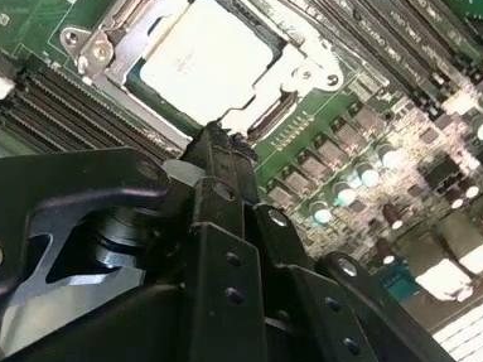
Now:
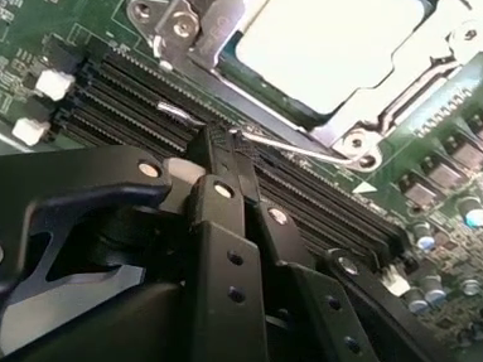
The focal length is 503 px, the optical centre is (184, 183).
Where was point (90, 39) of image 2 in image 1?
[29, 56]
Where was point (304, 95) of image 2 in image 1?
[190, 111]
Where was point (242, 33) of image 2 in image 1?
[145, 60]
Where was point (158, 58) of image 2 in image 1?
[81, 74]
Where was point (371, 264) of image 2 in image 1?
hidden
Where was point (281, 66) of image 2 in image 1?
[173, 87]
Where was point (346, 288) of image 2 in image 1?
on the gripper
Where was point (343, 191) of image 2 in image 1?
hidden
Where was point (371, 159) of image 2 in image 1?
hidden
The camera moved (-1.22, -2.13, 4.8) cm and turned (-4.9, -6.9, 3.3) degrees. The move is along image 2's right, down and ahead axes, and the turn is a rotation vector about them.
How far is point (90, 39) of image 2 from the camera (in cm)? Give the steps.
In image 1: (29, 56)
Lens distortion: small
Without the rotation = (29, 56) rotated by (4.9, 6.9, -3.3) degrees = (82, 21)
Parallax in y = 21 − 39 = -18 px
Pixels from centre = 21 − 183 = -162 px
Depth = (focal length × move down − pixels from centre × move ahead) / parallax = (503 × (-2.13) − (-162) × 4.8) / (-18) = (-1071.39 − (-777.6)) / (-18) = -293.79 / (-18) = 16.3 cm
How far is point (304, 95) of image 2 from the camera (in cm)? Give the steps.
In image 1: (190, 111)
Lens distortion: small
Without the rotation = (190, 111) rotated by (4.9, 6.9, -3.3) degrees = (246, 64)
Parallax in x = 246 − 304 = -58 px
Pixels from centre = 246 − 184 = 62 px
Depth = (focal length × move right − pixels from centre × move ahead) / parallax = (503 × (-1.22) − 62 × 4.8) / (-58) = (-613.66 − 297.6) / (-58) = -911.26 / (-58) = 15.7 cm
